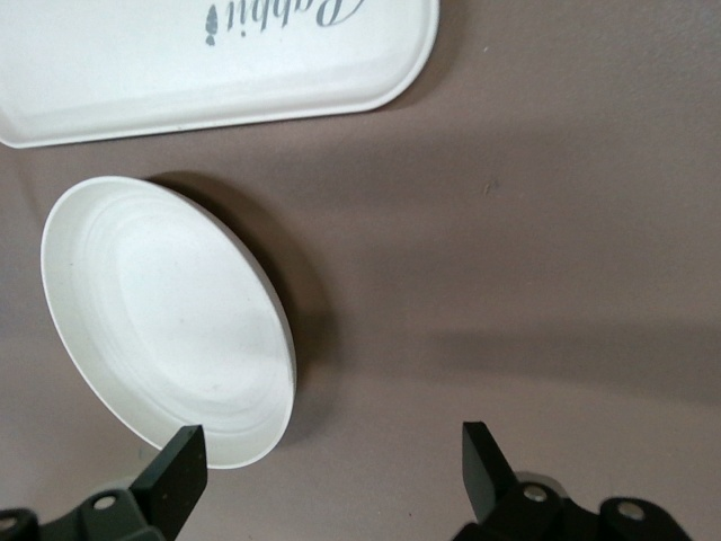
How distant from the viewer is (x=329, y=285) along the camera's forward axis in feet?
0.777

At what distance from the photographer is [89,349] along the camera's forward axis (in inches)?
12.63

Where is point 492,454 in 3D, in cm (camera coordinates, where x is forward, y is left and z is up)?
(12.4, -3.7, -5.2)

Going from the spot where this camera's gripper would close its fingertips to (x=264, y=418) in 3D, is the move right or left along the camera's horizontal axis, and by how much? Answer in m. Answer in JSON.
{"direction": "left", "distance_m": 0.053}

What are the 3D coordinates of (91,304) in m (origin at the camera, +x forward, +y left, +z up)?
(0.312, 0.196, -0.024)

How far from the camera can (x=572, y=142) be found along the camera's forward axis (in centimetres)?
16.4

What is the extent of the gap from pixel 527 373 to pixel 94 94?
11.01 inches

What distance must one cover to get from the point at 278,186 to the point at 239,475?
0.236 metres

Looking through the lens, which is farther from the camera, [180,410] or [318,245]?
[180,410]

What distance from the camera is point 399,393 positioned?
244mm

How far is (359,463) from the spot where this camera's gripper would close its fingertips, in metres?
0.128

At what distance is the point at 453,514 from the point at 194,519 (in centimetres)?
25.8

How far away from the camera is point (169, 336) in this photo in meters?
0.305

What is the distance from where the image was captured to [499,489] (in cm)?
11.2

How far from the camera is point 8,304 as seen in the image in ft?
1.251

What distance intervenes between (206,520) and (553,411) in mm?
326

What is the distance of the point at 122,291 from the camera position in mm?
305

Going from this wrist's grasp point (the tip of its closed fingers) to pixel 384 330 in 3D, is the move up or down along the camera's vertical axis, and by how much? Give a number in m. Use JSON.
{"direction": "up", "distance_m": 0.029}

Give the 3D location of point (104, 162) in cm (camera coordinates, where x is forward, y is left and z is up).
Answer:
(27.1, 16.2, 6.8)

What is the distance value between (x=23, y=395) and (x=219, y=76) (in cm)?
41.6

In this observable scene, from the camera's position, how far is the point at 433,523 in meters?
0.268

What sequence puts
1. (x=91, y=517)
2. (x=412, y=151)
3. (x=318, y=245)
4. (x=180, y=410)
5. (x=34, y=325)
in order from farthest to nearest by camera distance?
(x=34, y=325)
(x=180, y=410)
(x=318, y=245)
(x=412, y=151)
(x=91, y=517)

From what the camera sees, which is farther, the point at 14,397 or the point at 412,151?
the point at 14,397

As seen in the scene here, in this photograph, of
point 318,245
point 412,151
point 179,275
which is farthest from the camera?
point 179,275

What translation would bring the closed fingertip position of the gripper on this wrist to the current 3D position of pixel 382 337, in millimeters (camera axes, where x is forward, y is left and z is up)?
(72, -21, 25)

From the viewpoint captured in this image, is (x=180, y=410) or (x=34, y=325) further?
(x=34, y=325)

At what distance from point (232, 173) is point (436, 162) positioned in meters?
0.112
